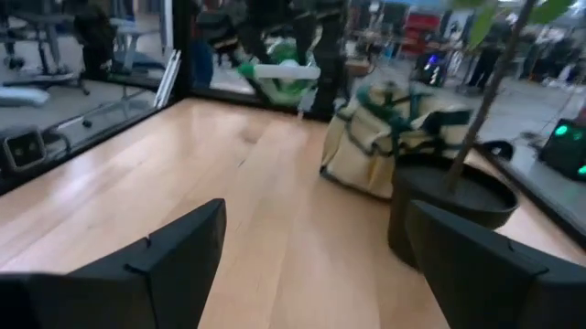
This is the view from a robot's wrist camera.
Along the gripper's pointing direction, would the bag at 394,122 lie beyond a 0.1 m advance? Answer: yes
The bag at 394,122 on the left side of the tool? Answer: no
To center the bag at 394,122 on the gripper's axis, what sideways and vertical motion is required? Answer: right by 0.110 m, down by 0.023 m
